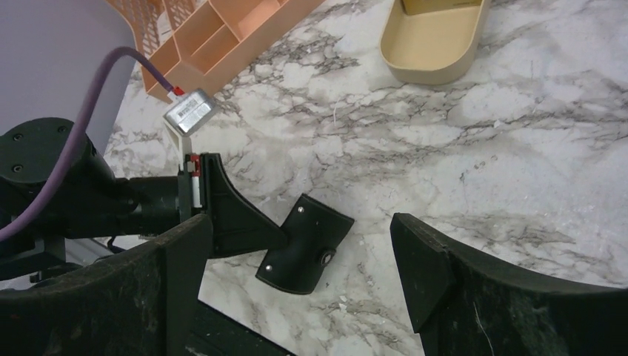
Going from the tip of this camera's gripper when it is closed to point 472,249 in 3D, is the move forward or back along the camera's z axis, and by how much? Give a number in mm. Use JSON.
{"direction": "back", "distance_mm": 49}

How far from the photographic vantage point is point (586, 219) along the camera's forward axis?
282mm

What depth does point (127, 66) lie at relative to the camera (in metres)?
0.723

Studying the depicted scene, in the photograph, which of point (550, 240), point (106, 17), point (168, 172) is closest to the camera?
point (550, 240)

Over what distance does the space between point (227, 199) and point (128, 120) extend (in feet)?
1.626

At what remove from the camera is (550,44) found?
325mm

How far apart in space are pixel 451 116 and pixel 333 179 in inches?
6.14

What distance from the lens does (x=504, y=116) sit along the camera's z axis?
1.085ft

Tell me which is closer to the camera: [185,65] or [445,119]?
[445,119]

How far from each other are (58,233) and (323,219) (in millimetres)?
244

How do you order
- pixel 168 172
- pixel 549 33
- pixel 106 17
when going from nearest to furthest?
pixel 549 33, pixel 168 172, pixel 106 17

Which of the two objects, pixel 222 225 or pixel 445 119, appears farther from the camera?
pixel 445 119

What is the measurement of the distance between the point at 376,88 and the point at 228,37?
25.4 cm

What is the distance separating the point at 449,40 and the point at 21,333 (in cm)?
42.5

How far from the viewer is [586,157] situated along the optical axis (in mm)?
291

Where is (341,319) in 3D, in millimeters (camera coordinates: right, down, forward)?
(29, 159, 367)

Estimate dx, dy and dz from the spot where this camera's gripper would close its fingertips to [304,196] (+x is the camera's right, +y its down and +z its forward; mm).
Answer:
(-7, 0, 205)

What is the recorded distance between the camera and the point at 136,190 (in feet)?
0.953

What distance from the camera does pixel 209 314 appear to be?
0.457m

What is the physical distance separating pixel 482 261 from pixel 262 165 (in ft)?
1.326

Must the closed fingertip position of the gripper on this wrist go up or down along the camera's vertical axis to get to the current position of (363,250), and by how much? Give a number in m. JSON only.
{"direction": "down", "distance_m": 0.063}

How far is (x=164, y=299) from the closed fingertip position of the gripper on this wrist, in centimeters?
6.7

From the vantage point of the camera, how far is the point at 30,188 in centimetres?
21.4

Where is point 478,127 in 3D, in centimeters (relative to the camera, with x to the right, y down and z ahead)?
(17.3, -5.6, 34.1)

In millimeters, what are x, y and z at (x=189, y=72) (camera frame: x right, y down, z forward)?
(-196, -167, 495)

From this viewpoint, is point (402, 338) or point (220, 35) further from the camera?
point (220, 35)

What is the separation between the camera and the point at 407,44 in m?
0.397
